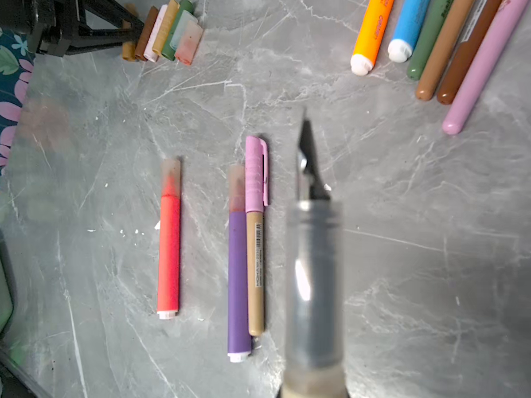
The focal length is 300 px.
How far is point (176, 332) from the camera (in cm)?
24.8
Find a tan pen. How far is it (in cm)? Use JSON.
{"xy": [443, 39], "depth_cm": 16.9}
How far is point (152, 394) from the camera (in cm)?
24.9
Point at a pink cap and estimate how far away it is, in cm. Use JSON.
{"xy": [256, 146], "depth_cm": 22.7}
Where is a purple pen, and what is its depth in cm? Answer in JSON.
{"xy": [239, 308], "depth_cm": 20.5}
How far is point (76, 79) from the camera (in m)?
0.445
